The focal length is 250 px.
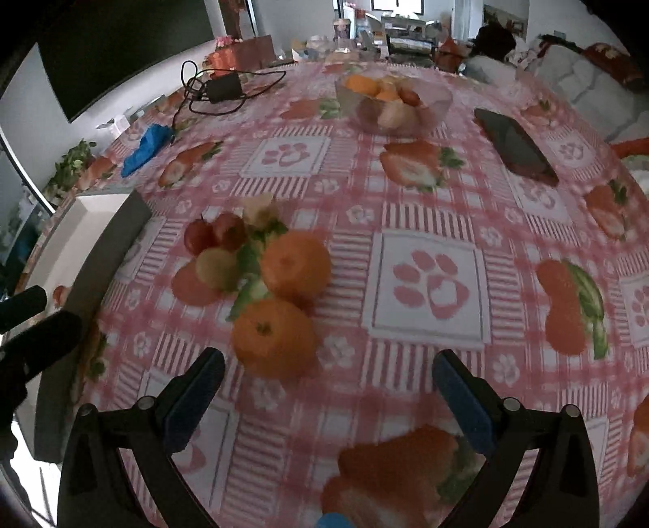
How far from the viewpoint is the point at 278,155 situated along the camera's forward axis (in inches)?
8.53

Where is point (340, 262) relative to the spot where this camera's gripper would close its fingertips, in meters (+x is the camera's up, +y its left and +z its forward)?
(0.045, -0.007, 0.019)

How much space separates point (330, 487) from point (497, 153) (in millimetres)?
321

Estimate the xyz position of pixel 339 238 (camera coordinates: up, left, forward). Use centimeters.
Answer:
(2.5, -0.8, 15.8)

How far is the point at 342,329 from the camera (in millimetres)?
127

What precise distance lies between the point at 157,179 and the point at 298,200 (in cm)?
19.8

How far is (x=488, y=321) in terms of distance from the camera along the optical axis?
0.395ft

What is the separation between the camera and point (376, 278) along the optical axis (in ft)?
0.461

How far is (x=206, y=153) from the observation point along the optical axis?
0.241 m

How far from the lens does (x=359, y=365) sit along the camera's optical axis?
0.383 ft

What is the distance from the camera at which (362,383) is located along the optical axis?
11.2 centimetres

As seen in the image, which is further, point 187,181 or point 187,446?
point 187,181

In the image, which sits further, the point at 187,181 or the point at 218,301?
the point at 187,181

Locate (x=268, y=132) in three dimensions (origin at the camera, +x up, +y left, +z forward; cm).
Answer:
(16.6, 6.7, 24.6)

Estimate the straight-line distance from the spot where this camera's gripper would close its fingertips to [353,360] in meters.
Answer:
0.017

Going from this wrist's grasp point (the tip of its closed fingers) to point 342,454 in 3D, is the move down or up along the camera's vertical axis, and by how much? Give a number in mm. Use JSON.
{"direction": "down", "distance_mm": 46}

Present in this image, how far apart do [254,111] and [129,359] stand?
33.5 cm

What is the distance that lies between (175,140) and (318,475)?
0.425 m

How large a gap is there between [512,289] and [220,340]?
0.595ft

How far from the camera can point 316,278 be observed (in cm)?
11.9

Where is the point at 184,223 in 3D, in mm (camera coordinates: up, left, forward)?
(45, 119, 182)

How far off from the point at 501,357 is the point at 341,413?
0.092 metres

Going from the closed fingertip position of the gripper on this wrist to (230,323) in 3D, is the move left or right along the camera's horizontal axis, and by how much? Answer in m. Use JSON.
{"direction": "left", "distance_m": 0.057}

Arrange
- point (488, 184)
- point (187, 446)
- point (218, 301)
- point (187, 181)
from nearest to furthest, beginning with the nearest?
point (187, 446) → point (218, 301) → point (488, 184) → point (187, 181)

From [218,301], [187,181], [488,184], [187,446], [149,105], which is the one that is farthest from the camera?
[149,105]

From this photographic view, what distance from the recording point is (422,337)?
0.396ft
